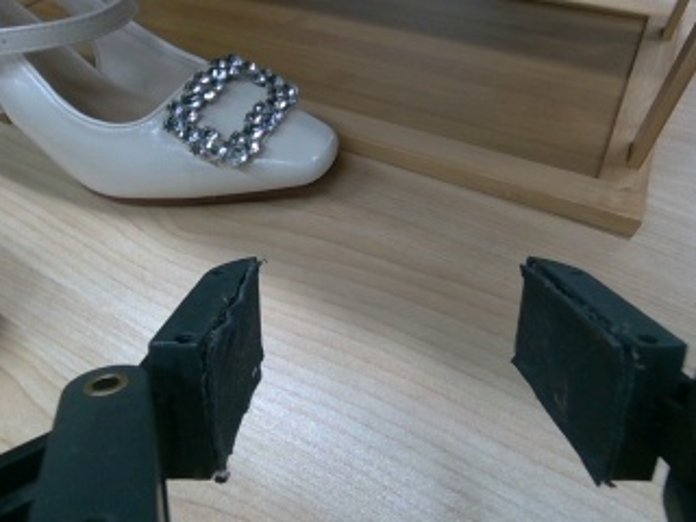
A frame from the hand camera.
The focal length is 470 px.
Could you estimate how far the spot at pixel 588,218 is from the camera, in mm?
=> 197 mm.
what is distance between the spot at pixel 220,262 and the spot at pixel 262,423
(Unit: mm)
=> 72 mm.
depth of the spot at pixel 570,235
(Unit: mm)
=> 195 mm.
Depth to the spot at pixel 262,423, please. (Unit: mm)
=> 149 mm.
hey which is further back, the spot at pixel 655,196 or the spot at pixel 220,301
=> The spot at pixel 655,196.
